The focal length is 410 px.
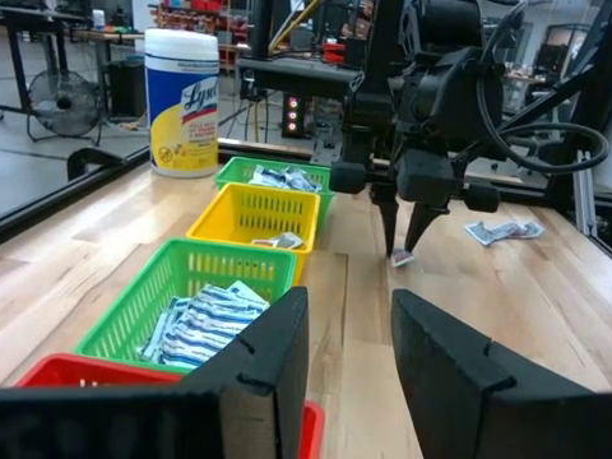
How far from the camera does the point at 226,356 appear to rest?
0.068m

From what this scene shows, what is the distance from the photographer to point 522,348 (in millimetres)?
381

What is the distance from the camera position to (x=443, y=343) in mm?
73

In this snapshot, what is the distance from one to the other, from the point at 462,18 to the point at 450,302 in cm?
27.2

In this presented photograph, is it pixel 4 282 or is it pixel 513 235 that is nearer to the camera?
pixel 4 282

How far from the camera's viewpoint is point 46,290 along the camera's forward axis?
1.259ft

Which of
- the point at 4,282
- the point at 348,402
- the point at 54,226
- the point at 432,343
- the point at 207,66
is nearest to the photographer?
the point at 432,343

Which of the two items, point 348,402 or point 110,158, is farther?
point 110,158

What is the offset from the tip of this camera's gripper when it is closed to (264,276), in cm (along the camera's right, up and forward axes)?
(-5.0, -2.2, 26.3)

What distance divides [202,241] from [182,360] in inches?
4.51

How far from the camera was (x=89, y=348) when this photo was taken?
0.848 feet

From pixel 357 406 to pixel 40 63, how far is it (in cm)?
423.2

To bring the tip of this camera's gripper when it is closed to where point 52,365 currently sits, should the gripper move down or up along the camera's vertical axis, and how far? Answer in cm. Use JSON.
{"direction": "down", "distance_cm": 5.5}

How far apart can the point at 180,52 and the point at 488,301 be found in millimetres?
522

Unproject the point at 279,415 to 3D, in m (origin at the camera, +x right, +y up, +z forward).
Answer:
(-0.004, -0.029, 0.065)

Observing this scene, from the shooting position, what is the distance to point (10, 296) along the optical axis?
371 mm

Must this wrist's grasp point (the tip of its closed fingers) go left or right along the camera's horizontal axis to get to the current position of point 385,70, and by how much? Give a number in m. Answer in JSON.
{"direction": "right", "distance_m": 0.071}

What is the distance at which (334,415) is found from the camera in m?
0.295

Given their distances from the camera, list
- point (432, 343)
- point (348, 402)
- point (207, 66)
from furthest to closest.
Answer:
point (207, 66) → point (348, 402) → point (432, 343)

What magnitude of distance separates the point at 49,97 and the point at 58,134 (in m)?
0.316

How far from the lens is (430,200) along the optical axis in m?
0.379

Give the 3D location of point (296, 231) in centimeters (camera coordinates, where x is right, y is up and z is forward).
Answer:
(-1.1, -0.3, 51.6)

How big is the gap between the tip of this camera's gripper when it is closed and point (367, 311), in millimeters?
307

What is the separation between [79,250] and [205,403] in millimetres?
475

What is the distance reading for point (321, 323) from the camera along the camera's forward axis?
38.4 cm

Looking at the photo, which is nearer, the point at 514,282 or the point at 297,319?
the point at 297,319

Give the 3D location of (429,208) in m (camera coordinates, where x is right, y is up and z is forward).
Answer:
(0.133, 0.023, 0.444)
